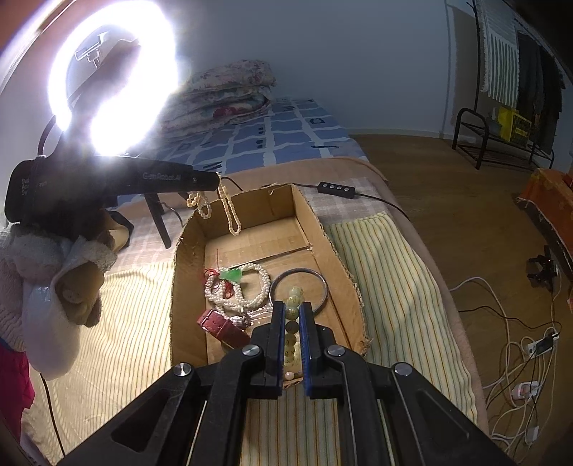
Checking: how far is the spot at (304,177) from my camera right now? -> 45.1 cm
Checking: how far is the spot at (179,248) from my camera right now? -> 26.2 cm
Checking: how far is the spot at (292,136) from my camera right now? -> 69.0 cm
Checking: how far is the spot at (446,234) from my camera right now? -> 71.4 cm
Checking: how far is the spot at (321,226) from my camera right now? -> 24.9 cm
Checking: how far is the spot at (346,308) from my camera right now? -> 20.9 cm
